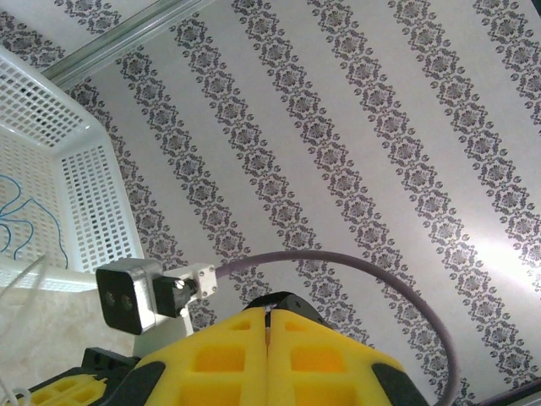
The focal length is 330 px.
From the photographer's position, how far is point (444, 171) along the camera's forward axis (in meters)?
0.652

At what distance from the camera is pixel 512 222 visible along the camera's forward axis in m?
0.647

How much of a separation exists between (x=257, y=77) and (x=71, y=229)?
448mm

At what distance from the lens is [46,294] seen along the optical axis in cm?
46.2

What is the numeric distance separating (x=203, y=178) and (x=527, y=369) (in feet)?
2.510

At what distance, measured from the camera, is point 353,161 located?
2.188 ft

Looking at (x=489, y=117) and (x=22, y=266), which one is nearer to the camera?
(x=22, y=266)

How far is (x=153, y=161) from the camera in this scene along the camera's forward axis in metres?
0.702

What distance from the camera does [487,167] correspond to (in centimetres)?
64.4

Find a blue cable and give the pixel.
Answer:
(21,207)

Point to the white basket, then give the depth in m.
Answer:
(93, 194), 0.587 m

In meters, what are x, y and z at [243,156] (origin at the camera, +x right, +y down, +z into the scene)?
(-0.045, -0.102, 0.685)

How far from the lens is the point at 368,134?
2.170 feet

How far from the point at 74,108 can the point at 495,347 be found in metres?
0.929

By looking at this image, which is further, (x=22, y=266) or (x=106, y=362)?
(x=22, y=266)

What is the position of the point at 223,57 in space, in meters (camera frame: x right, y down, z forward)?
(-0.084, -0.304, 0.677)

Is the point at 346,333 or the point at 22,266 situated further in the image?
the point at 346,333

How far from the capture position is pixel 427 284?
67.0 cm
